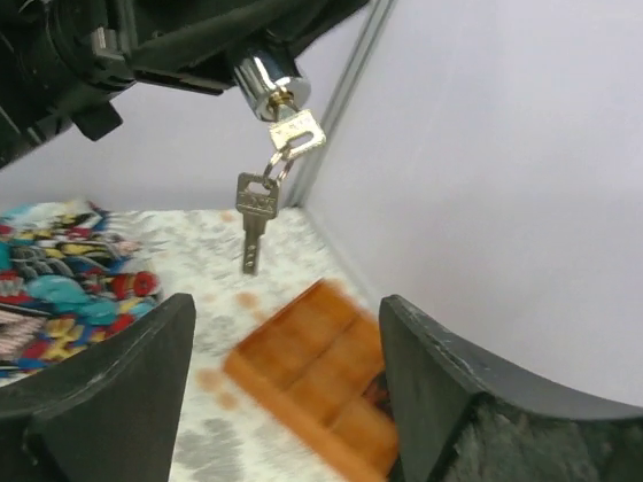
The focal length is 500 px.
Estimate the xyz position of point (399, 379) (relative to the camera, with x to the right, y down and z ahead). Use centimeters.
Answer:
(2.0, 3.6, 13.2)

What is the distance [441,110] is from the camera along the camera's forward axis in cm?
84.4

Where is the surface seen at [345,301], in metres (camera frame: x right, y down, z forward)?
(0.040, 0.106, 0.874)

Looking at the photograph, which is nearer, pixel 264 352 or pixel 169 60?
pixel 169 60

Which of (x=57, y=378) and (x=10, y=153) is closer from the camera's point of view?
(x=57, y=378)

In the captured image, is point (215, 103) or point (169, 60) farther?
point (215, 103)

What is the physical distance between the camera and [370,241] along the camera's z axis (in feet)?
3.270

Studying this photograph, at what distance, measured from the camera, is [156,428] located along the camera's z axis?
0.111 m

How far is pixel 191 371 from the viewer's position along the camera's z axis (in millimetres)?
679

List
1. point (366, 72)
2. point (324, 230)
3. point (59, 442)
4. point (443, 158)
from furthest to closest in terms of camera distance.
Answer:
point (324, 230)
point (366, 72)
point (443, 158)
point (59, 442)

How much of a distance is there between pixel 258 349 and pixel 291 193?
48.2cm

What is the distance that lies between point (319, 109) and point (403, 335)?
946 mm

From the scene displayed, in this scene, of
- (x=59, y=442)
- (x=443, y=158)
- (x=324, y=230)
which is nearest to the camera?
(x=59, y=442)

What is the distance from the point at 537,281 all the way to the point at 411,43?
0.459m

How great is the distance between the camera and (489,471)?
0.074 metres

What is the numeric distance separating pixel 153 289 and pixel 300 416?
258 millimetres

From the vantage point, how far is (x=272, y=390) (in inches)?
26.09

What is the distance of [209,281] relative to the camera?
825 millimetres

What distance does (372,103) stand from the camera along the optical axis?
96.9 centimetres

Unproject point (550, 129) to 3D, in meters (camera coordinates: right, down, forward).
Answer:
(0.316, -0.155, 0.707)

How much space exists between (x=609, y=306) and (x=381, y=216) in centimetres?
42.0

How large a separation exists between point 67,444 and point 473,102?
81.7cm

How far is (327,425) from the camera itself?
69.8 centimetres
